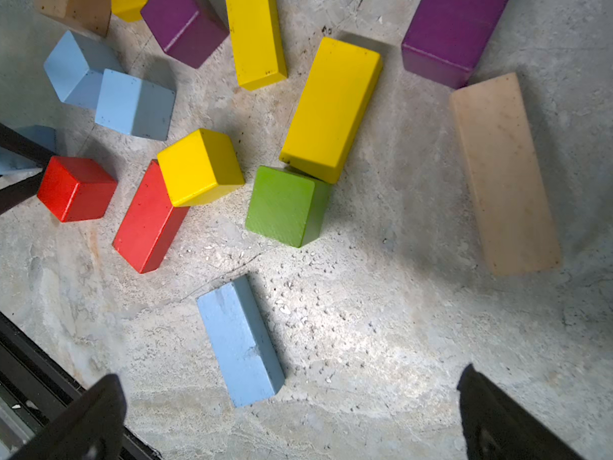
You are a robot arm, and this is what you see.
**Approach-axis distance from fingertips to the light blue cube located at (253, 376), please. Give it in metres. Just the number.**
0.061

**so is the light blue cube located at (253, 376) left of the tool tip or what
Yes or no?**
Yes

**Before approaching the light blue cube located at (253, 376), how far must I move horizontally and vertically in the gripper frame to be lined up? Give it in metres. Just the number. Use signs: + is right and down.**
-0.017, 0.073

